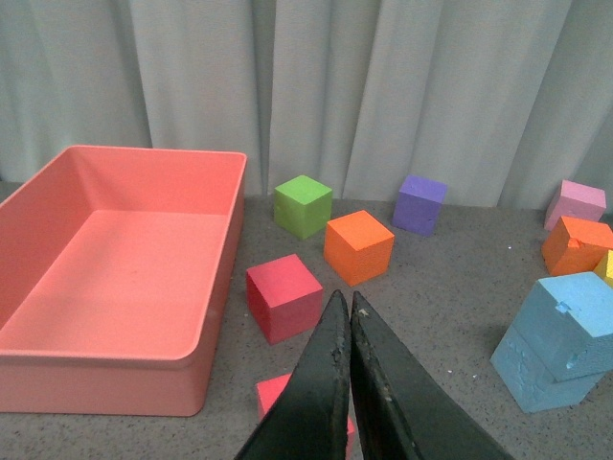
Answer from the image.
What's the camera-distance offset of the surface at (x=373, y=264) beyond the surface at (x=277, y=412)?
About 419 mm
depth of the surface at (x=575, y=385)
About 334 mm
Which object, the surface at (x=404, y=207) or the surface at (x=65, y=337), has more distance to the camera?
The surface at (x=404, y=207)
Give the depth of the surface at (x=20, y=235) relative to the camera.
About 424 mm
